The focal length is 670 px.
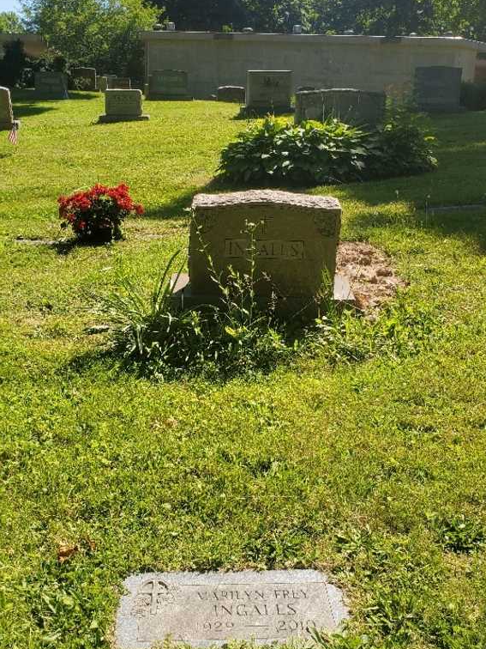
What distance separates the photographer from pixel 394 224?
8.05 meters

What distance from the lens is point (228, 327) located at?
4.83 m

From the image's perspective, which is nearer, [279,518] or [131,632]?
[131,632]

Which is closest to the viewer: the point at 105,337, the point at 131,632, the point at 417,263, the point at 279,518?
the point at 131,632

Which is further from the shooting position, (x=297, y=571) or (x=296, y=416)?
(x=296, y=416)

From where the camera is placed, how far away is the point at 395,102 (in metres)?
14.0

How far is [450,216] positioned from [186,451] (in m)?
5.74

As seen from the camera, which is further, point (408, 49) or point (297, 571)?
point (408, 49)

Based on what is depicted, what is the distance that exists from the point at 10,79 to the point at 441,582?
100 ft

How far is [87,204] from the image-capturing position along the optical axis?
7.63m

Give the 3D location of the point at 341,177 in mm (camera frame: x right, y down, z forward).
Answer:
(1541, -2308, 10696)

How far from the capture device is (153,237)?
26.7 ft

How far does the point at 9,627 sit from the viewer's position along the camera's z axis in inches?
96.6

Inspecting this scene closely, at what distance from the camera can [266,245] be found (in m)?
5.18

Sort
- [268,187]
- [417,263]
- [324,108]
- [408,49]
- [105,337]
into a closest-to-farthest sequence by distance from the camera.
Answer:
[105,337] → [417,263] → [268,187] → [324,108] → [408,49]

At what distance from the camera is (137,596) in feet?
8.62

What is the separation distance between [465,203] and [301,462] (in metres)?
6.48

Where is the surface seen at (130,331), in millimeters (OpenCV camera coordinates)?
(-837, 55, 4971)

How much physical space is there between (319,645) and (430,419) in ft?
5.77

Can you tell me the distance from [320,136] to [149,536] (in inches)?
351

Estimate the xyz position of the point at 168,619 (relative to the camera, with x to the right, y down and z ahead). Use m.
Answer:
(-0.28, 1.12, 2.52)

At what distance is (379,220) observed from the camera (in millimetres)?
8277

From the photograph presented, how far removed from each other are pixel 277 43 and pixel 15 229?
23.8 metres
